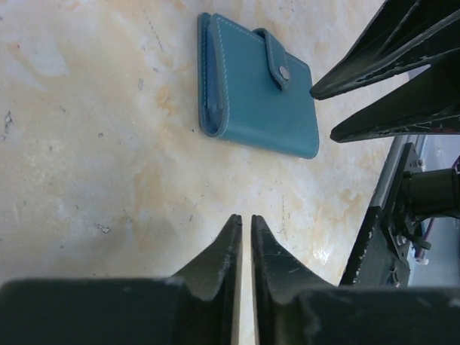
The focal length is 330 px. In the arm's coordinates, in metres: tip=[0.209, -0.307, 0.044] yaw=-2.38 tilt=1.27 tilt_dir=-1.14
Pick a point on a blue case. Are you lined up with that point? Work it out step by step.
Blue case: at (257, 112)
Where the gripper would land, going straight down: (197, 229)
Offset right in the picture ≈ 0.024 m
Offset up in the picture ≈ 0.068 m
Picture right, in the arm's axes = (cos(yaw), sin(yaw)) = (cos(-2.38), sin(-2.38)) = (-0.724, -0.690)
Picture up, in the arm's axes = (-sin(yaw), cos(yaw)) = (0.690, -0.724)
Move = offset right × picture right + offset up × picture up = 0.024 × (-0.724, -0.690) + 0.068 × (0.690, -0.724) = (0.030, -0.066) m
Target = tip + move = (0.209, -0.307) + (0.030, -0.066) = (0.239, -0.373) m
Length of the move = √(0.030² + (-0.066)²) = 0.072 m
Lined up (within 0.02 m)? 0.072 ≥ 0.02, so no
